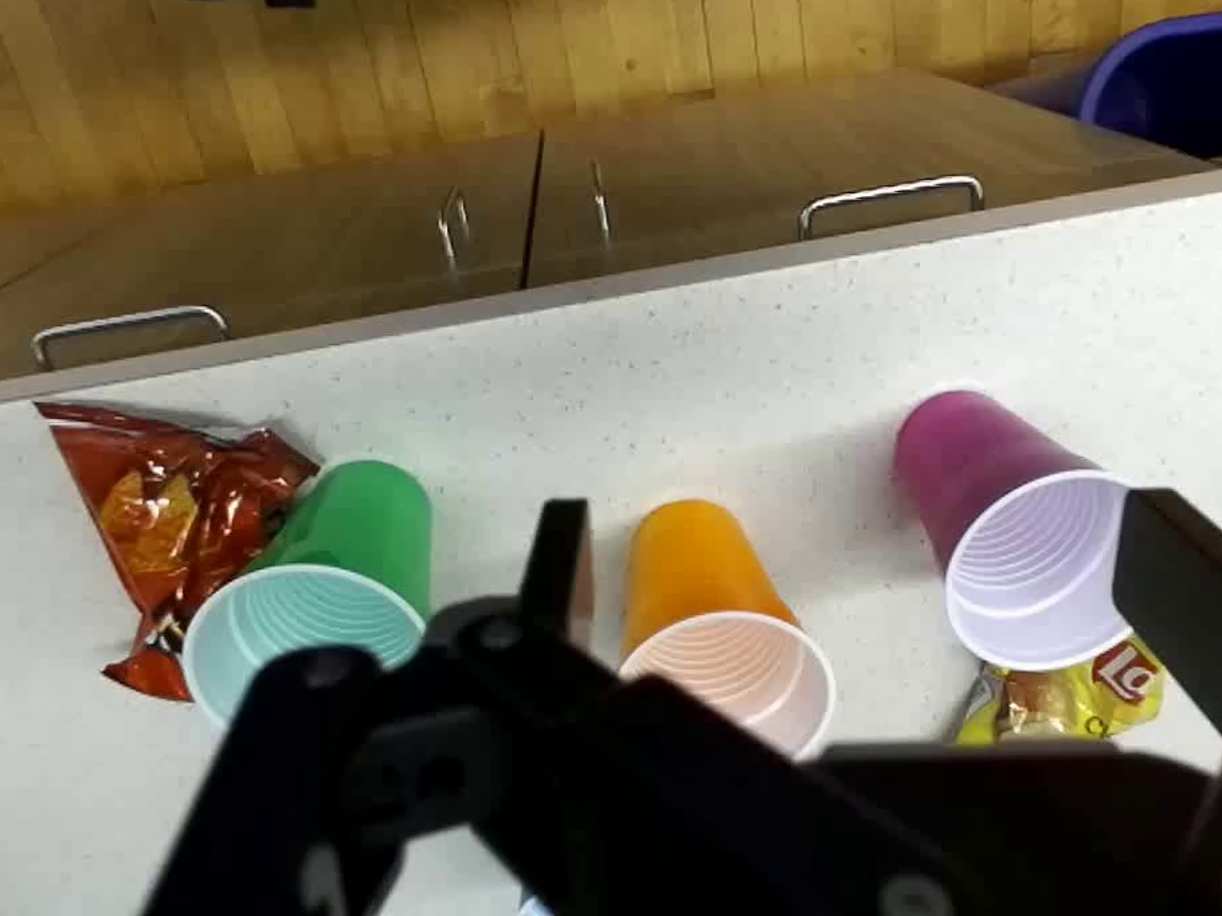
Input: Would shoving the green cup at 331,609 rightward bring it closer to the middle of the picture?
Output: Yes.
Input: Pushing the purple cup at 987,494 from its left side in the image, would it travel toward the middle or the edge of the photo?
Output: The edge.
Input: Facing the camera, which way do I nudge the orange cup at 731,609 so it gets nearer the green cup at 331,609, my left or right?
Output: Right.
